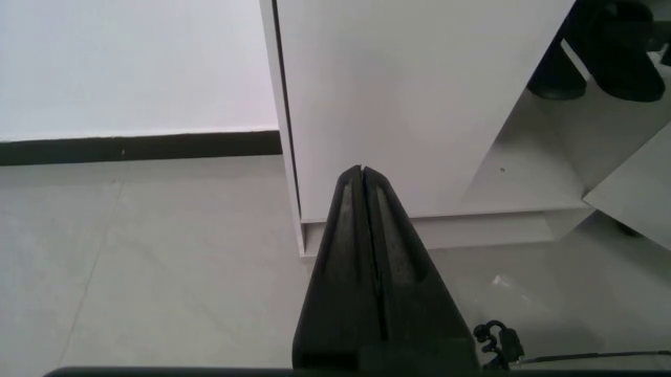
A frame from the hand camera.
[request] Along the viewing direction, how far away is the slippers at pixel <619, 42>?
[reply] About 35.5 centimeters
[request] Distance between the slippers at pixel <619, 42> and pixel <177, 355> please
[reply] About 64.5 centimeters
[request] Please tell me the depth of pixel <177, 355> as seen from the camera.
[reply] About 46.3 centimeters
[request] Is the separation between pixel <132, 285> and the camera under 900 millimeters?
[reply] Yes
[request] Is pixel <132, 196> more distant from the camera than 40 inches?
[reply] No
